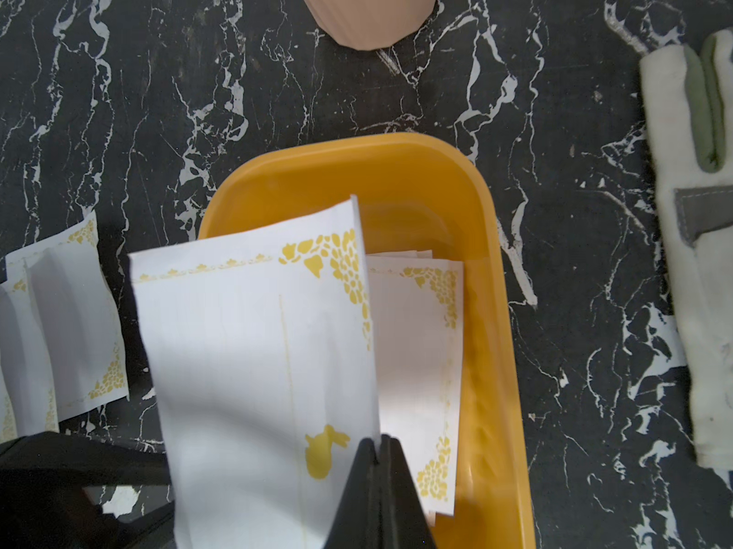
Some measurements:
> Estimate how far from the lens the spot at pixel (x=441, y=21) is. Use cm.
24.2 centimetres
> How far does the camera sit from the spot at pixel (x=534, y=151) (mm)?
215 millimetres
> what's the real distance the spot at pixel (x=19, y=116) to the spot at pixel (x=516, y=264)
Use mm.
461 millimetres
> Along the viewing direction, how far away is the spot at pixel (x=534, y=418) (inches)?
7.6 inches
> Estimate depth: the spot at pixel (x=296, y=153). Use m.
0.176 metres
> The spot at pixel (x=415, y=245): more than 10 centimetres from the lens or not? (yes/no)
yes
